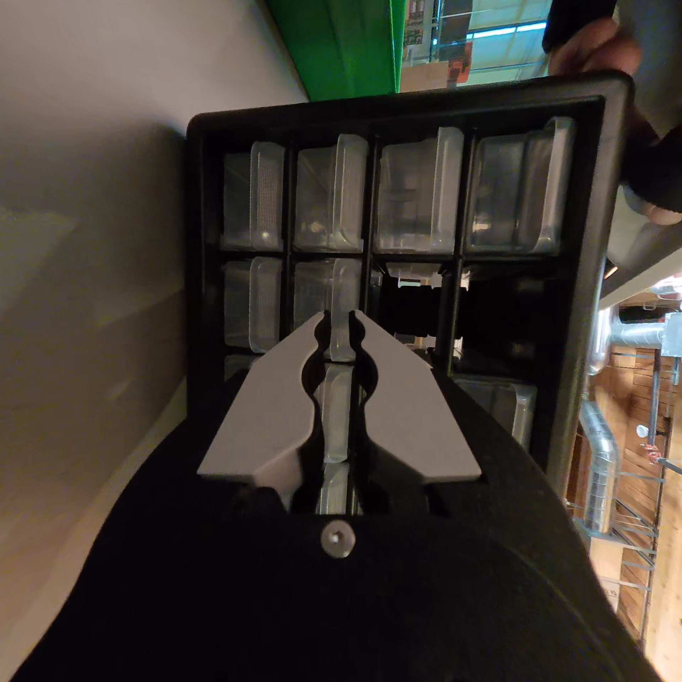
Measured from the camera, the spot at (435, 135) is 139 millimetres away.
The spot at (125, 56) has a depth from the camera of 131 millimetres.
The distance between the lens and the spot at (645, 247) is 146 millimetres.
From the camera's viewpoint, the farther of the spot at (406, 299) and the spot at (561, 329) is the spot at (406, 299).
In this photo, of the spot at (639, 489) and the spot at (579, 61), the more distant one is the spot at (639, 489).
